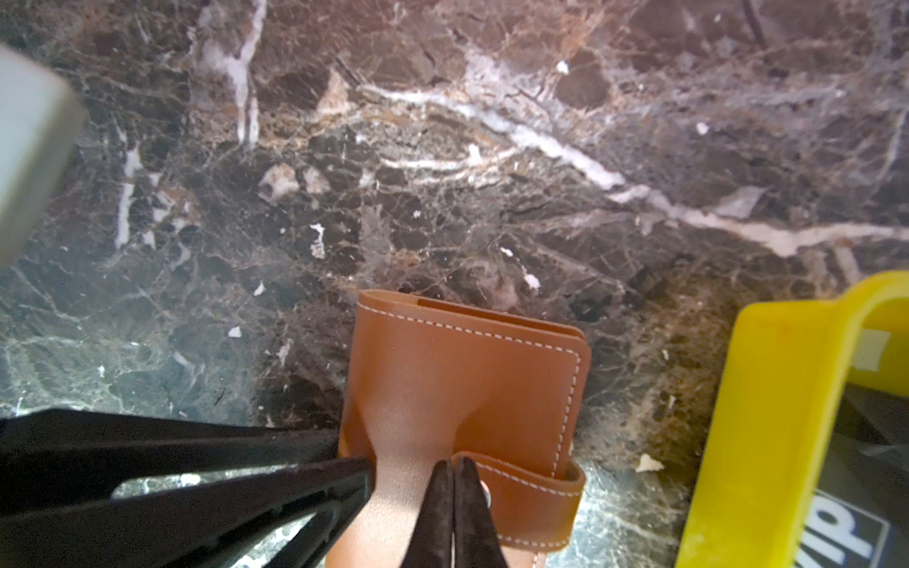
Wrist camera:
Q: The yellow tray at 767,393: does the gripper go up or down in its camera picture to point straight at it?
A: up
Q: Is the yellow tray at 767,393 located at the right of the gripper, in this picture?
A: Yes.
